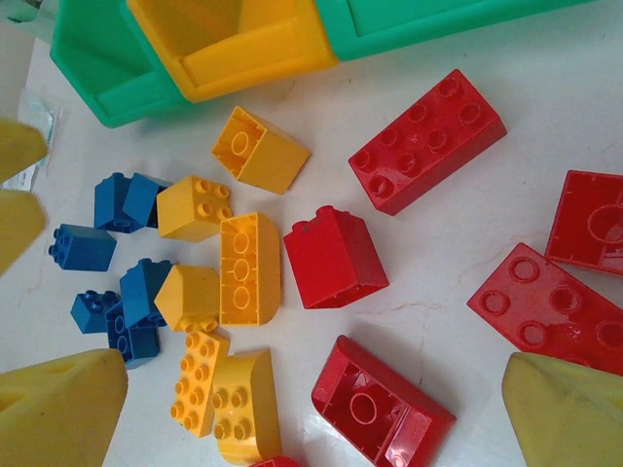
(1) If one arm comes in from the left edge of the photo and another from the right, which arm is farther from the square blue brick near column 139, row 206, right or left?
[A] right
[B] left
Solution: A
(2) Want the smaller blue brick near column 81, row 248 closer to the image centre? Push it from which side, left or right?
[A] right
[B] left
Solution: B
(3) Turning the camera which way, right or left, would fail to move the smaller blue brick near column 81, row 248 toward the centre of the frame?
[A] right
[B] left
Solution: A
